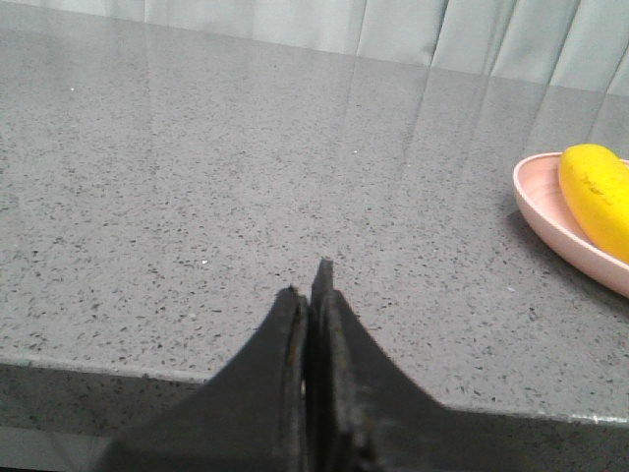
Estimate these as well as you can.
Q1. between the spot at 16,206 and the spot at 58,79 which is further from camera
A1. The spot at 58,79

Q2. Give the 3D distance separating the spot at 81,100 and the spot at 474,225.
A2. 33.2 cm

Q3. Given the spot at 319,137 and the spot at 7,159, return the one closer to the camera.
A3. The spot at 7,159

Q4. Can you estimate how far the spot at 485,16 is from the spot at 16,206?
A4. 67.5 cm

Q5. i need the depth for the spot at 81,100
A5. 41.0 cm

